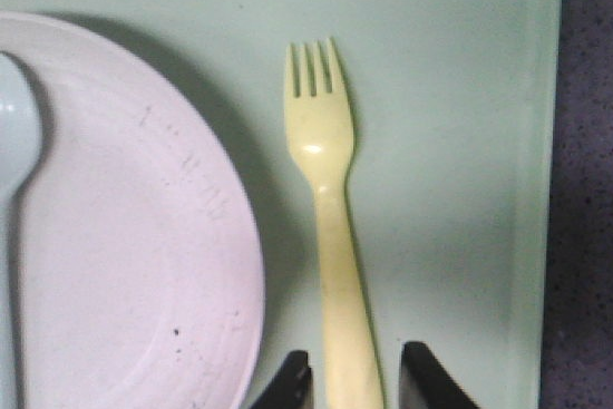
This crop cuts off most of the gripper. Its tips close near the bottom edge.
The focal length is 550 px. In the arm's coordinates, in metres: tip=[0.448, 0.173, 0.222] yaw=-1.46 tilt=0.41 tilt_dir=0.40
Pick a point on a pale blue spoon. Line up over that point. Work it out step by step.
Pale blue spoon: at (20, 124)
Spot straight below the gripper: (397, 327)
Offset right in the picture ≈ -0.140 m
Offset up in the picture ≈ 0.082 m
Picture right, in the arm's axes = (cos(yaw), sin(yaw)) = (cos(-1.46), sin(-1.46)) = (0.111, -0.994)
Picture up, in the arm's axes = (-sin(yaw), cos(yaw)) = (0.994, 0.111)
Move = offset right × picture right + offset up × picture up = -0.140 × (0.111, -0.994) + 0.082 × (0.994, 0.111) = (0.066, 0.148) m
Target = tip + move = (0.448, 0.173) + (0.066, 0.148) = (0.514, 0.321) m
Distance to move = √(0.066² + 0.148²) = 0.162 m
Lined up before moving (within 0.02 m)? 0.162 ≥ 0.02, so no
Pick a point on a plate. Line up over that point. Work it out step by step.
Plate: at (142, 291)
Spot straight below the gripper: (397, 327)
Offset right in the picture ≈ -0.100 m
Offset up in the picture ≈ 0.017 m
Picture right, in the arm's axes = (cos(yaw), sin(yaw)) = (cos(-1.46), sin(-1.46)) = (0.111, -0.994)
Picture up, in the arm's axes = (-sin(yaw), cos(yaw)) = (0.994, 0.111)
Move = offset right × picture right + offset up × picture up = -0.100 × (0.111, -0.994) + 0.017 × (0.994, 0.111) = (0.006, 0.101) m
Target = tip + move = (0.448, 0.173) + (0.006, 0.101) = (0.454, 0.274) m
Distance to move = √(0.006² + 0.101²) = 0.101 m
Lined up before moving (within 0.02 m)? 0.101 ≥ 0.02, so no
